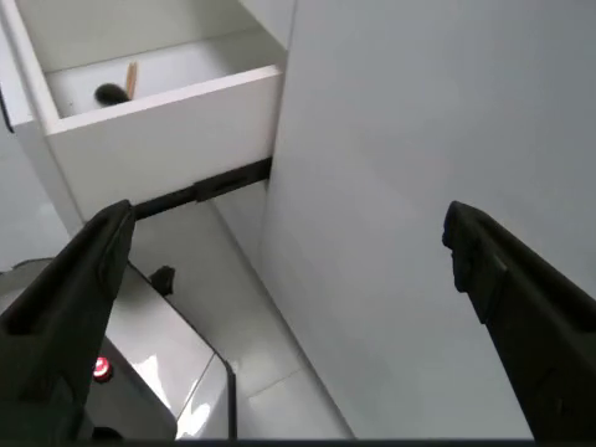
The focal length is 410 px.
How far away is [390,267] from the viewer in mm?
379

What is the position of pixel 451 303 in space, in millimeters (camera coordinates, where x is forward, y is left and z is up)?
(326, -118, -63)

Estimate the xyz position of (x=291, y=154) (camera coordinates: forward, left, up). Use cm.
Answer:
(46.9, 1.0, 7.9)

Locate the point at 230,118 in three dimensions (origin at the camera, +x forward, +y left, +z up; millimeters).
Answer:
(451, 78, 118)

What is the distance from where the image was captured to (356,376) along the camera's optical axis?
1.741 ft

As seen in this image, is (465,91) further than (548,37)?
Yes

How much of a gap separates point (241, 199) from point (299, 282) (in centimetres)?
18.9

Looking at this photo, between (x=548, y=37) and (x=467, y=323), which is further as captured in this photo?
(x=467, y=323)

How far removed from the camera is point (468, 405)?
355 mm

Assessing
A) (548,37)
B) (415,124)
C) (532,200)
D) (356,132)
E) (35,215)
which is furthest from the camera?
(35,215)

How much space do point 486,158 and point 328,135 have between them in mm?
167

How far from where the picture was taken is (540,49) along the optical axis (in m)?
0.205

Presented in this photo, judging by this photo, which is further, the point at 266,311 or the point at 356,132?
the point at 266,311

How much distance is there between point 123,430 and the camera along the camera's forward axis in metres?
0.453

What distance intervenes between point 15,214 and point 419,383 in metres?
0.879

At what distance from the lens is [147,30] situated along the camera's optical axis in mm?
630

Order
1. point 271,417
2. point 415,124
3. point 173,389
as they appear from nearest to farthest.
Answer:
1. point 415,124
2. point 173,389
3. point 271,417

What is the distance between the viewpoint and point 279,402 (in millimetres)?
697

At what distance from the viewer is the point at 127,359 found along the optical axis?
1.617 ft

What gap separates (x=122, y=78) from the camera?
0.608 meters

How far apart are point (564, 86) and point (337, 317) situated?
37.3 cm

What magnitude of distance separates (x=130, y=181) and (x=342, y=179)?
0.232 metres

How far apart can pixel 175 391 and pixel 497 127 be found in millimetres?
444
